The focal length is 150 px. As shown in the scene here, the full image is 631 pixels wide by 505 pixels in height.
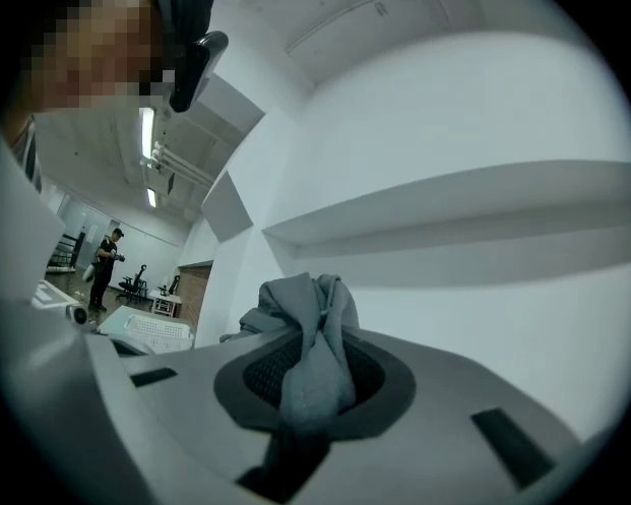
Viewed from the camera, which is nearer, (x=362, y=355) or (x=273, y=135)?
(x=362, y=355)

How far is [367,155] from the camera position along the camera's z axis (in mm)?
292

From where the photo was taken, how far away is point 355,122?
1.221 feet

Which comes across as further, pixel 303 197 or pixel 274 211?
pixel 274 211

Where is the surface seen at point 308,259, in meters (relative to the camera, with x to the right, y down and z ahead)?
(-0.025, 0.025, 0.526)

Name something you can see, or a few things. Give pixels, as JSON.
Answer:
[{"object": "grey garment", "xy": [313, 340]}]

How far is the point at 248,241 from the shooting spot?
452 mm

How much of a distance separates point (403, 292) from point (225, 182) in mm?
604

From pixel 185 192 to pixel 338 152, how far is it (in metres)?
4.148

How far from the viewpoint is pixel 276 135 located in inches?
22.41

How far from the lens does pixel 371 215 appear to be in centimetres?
32.2

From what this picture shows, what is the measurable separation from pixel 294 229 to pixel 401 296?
0.333 metres

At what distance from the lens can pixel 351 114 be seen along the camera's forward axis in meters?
0.406

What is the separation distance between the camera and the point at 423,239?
309mm

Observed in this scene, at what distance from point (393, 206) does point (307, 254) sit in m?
0.334

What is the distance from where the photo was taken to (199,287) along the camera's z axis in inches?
58.04

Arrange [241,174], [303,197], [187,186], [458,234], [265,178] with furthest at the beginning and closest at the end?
1. [187,186]
2. [265,178]
3. [241,174]
4. [303,197]
5. [458,234]

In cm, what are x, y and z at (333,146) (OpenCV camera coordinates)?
(5.2, -30.5, 39.0)
